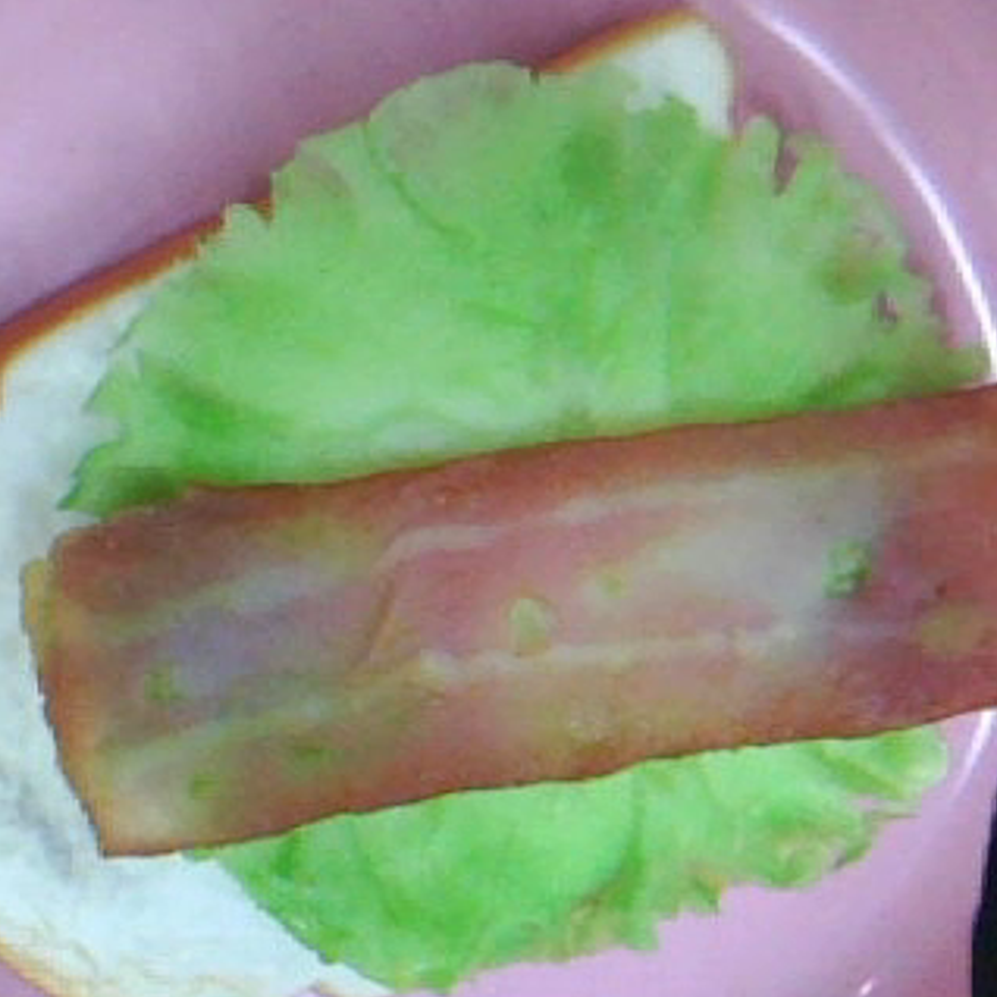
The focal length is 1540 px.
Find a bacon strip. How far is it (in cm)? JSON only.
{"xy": [268, 659], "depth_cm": 18.7}
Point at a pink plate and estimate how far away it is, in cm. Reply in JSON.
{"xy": [61, 45], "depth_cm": 18.7}
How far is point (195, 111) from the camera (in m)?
0.19
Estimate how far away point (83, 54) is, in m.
0.19
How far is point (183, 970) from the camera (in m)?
0.20
